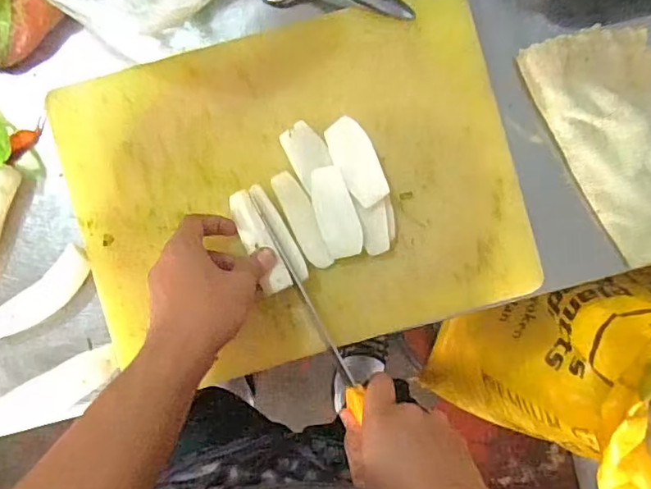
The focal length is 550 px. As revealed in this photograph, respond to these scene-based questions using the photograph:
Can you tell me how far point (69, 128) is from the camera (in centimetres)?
47.9

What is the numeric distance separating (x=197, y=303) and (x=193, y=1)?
224 millimetres

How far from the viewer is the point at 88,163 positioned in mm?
484

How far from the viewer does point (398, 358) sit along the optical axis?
1.25 meters

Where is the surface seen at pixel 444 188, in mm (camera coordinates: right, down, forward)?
(111, -52, 526)

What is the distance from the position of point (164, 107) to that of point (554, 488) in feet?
4.35

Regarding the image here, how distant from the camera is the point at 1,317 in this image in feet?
1.58

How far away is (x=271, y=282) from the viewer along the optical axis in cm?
47.7

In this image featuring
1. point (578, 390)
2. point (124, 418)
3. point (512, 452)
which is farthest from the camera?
point (512, 452)

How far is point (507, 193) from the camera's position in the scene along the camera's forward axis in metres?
0.53

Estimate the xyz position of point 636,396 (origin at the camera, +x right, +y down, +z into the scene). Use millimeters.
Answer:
(289, 142, 533)

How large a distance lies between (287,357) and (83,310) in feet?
0.68

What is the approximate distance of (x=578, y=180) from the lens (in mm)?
553

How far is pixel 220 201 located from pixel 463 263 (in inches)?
9.26

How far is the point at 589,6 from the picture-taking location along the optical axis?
590mm

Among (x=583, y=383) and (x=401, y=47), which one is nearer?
(x=401, y=47)

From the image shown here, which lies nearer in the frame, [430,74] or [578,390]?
[430,74]

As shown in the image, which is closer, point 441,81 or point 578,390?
point 441,81

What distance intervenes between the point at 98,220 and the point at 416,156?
0.30 m

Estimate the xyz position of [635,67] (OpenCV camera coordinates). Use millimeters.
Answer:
(294, -168, 553)

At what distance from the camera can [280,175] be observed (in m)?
0.51

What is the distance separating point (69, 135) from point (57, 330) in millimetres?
187

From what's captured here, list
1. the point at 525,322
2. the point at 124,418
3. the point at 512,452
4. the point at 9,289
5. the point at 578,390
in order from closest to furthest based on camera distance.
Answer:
the point at 124,418 < the point at 9,289 < the point at 578,390 < the point at 525,322 < the point at 512,452
